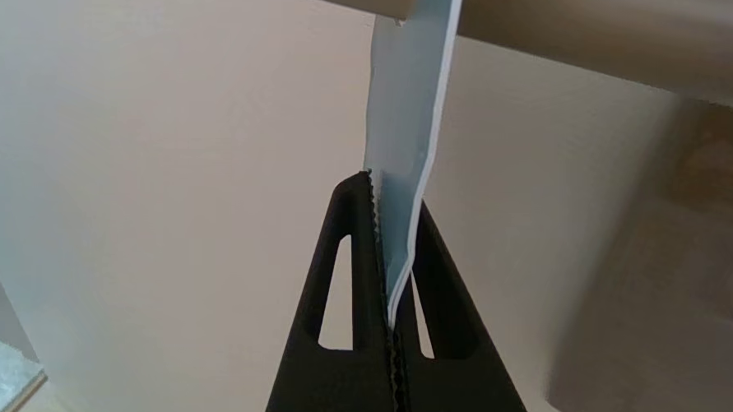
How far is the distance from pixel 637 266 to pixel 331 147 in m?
0.126

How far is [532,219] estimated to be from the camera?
0.637 feet

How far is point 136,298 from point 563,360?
15.44 inches

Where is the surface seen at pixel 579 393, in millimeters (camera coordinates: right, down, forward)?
(78, 69, 200)

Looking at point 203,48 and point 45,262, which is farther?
point 45,262

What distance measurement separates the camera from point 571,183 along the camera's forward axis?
0.180m

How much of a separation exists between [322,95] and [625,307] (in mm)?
136

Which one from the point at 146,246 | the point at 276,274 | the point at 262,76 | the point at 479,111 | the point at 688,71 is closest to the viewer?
the point at 688,71

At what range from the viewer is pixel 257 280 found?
0.323 metres

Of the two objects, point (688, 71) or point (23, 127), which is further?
point (23, 127)

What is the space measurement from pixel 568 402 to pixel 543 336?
26 millimetres

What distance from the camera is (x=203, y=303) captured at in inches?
15.18

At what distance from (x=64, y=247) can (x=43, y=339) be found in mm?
450

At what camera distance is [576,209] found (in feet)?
0.602

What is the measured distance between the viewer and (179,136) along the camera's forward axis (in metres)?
0.299

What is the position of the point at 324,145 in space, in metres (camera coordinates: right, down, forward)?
(-0.019, -0.026, 0.234)

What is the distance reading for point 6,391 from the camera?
1089mm

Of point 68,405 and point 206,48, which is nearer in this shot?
point 206,48

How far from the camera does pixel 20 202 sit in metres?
0.558

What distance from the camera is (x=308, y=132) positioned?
0.236 meters

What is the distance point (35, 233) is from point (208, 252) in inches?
14.41

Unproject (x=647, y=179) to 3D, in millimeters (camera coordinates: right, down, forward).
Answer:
(81, -7, 160)

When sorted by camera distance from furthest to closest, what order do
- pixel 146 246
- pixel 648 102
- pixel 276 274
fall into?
pixel 146 246 > pixel 276 274 > pixel 648 102
